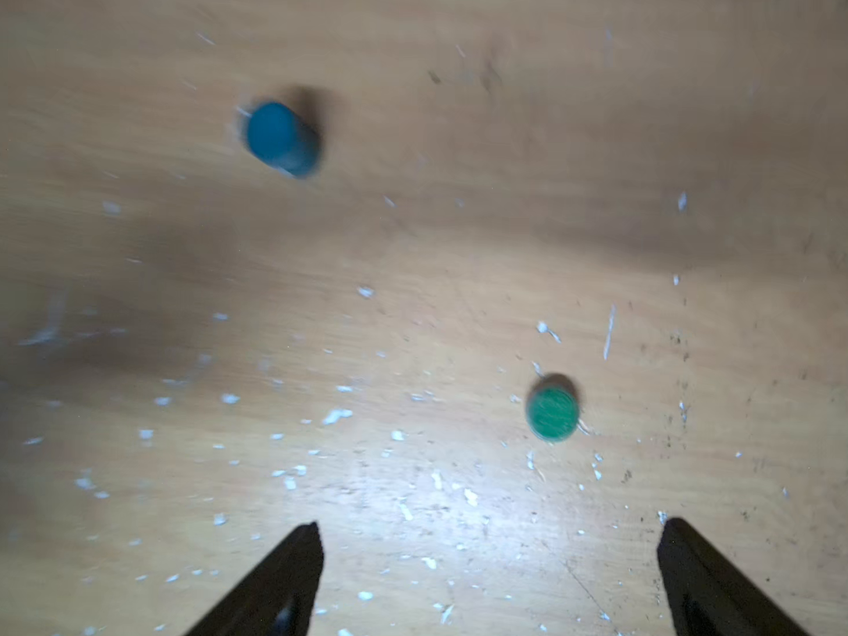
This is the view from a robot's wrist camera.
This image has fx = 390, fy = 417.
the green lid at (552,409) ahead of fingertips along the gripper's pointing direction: 126 millimeters
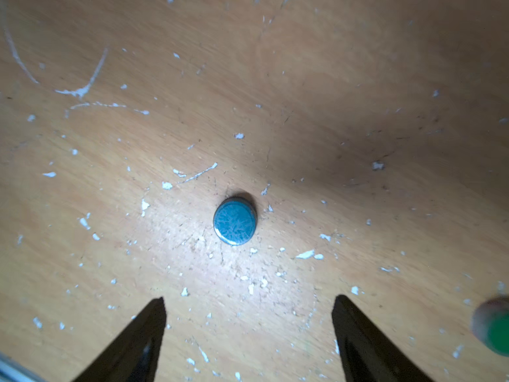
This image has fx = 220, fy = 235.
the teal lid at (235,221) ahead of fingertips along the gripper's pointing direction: 71 millimeters
